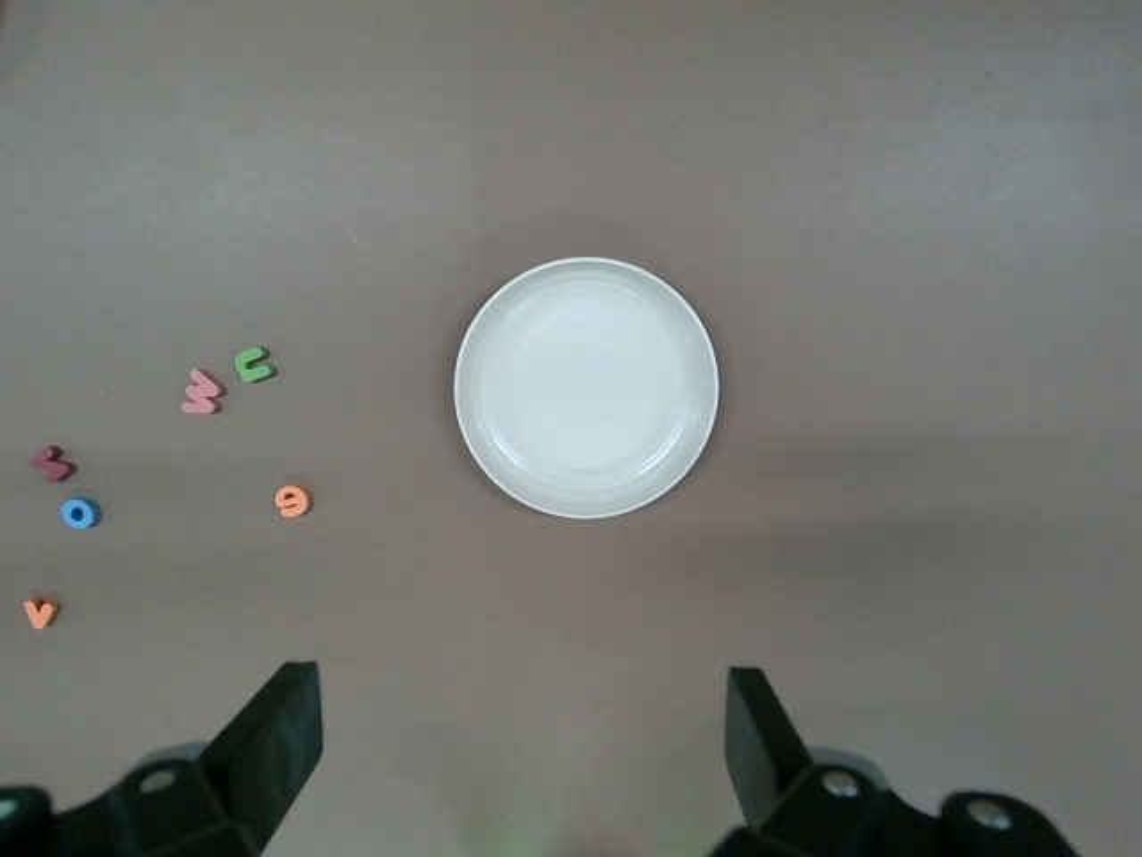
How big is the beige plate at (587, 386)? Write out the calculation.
True size ≈ 20.0 cm
Edge pixels: (454, 388), (719, 388)
Apparent size = 719 - 454 = 265 px
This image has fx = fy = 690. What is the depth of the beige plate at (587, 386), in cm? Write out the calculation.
Distance from the camera = focal length * true size / apparent size = 690 * 20.0 / 265 = 52.1 cm
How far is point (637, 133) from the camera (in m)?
0.506
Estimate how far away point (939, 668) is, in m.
0.592
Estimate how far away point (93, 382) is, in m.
0.541
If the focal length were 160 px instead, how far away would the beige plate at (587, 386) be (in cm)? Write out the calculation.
Distance from the camera = focal length * true size / apparent size = 160 * 20.0 / 265 = 12.1 cm
